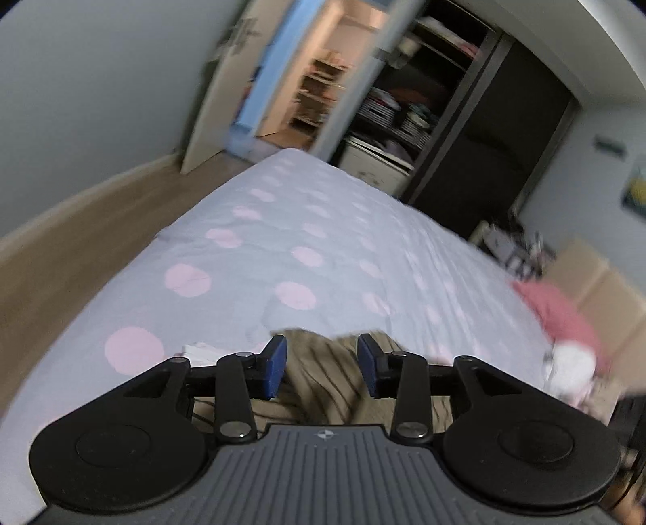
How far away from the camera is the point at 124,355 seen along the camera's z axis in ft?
0.854

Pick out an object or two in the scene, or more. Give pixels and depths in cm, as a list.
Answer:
- pink pillow (561, 311): 122.2 cm
- dark open wardrobe (408, 109): 235.9 cm

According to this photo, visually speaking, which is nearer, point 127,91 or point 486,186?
point 127,91

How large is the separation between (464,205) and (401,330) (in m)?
2.246

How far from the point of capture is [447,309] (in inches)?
31.80

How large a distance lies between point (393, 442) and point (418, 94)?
2911 millimetres

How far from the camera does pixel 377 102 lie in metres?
2.334

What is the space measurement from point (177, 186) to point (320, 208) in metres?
1.165

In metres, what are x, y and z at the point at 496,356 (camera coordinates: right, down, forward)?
(0.476, 0.253, 0.723)

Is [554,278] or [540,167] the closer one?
[554,278]

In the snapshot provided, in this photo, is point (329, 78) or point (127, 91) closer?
point (127, 91)

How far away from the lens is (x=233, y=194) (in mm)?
748

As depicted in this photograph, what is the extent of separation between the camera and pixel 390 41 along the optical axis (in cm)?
187.7

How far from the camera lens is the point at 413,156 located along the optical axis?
2491 mm

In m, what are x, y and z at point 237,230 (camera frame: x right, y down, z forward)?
(-0.191, -0.078, 0.622)

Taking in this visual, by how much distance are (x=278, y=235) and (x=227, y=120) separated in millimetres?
1946

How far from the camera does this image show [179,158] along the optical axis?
1.844m

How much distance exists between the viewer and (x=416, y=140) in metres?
2.433
